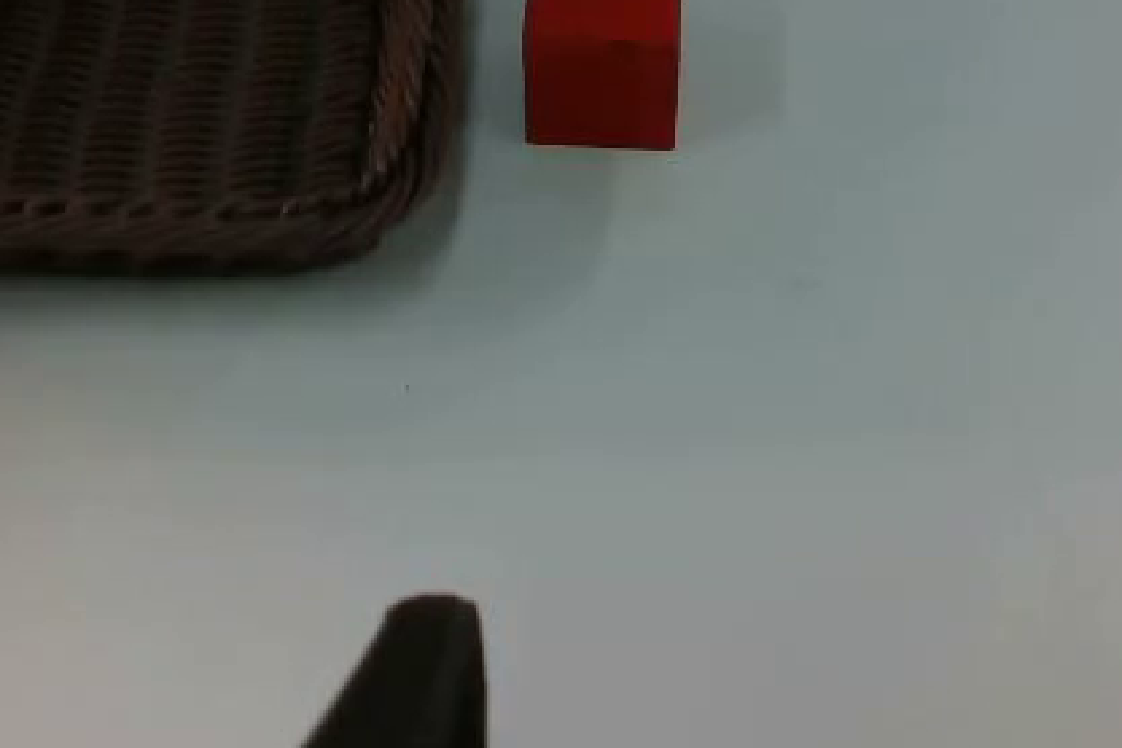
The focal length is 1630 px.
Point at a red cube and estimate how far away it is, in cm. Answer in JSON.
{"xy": [604, 41], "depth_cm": 48.7}
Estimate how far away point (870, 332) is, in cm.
47.5
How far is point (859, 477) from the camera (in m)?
0.443
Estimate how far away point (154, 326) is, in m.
0.481
